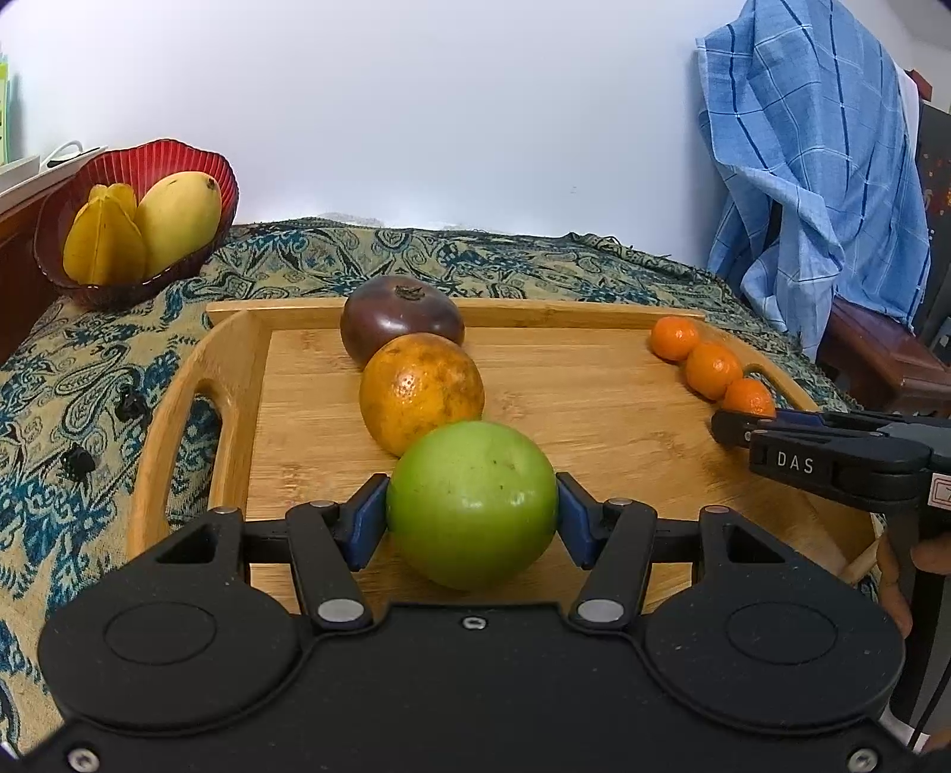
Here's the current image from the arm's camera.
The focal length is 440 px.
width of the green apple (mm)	51
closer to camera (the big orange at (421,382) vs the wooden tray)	big orange
